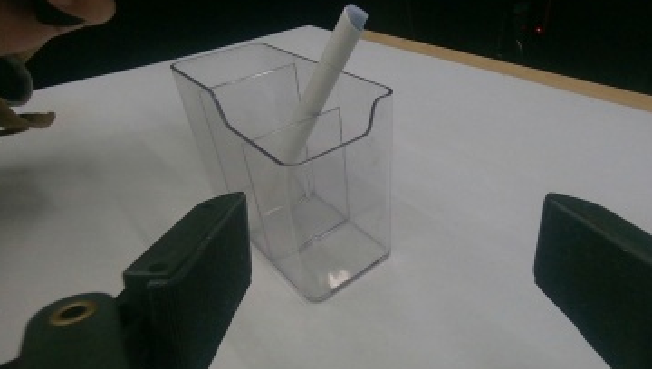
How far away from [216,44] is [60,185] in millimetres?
481

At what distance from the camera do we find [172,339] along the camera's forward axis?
0.211ft

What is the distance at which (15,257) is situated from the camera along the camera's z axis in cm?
26.0

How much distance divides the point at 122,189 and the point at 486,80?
1.287ft

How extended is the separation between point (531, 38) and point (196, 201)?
7.366 ft

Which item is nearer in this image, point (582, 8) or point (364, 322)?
point (364, 322)

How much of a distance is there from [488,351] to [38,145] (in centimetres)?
42.9

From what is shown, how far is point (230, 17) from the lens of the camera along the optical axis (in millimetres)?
750

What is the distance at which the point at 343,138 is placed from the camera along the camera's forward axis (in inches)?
8.67

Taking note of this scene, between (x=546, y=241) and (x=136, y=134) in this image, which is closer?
(x=546, y=241)

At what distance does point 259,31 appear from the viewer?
2.660 ft

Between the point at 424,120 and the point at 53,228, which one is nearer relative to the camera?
the point at 53,228

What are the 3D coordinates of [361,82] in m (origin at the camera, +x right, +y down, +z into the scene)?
(0.017, -0.049, 0.191)

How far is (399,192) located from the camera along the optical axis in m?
0.281

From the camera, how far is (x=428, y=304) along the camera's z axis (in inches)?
7.84

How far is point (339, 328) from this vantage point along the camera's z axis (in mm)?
193

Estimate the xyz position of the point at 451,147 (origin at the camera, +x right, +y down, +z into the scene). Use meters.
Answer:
(0.107, -0.031, 0.329)

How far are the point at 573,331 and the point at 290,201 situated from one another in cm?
14.6

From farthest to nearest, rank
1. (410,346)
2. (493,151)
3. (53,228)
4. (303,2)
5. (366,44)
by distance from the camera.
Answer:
(303,2) > (366,44) > (493,151) > (53,228) > (410,346)

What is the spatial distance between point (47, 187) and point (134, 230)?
0.113 m

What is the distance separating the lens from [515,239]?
9.13 inches

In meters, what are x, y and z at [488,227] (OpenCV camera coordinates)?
(0.103, 0.027, 0.243)

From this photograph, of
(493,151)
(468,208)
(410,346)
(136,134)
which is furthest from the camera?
(136,134)
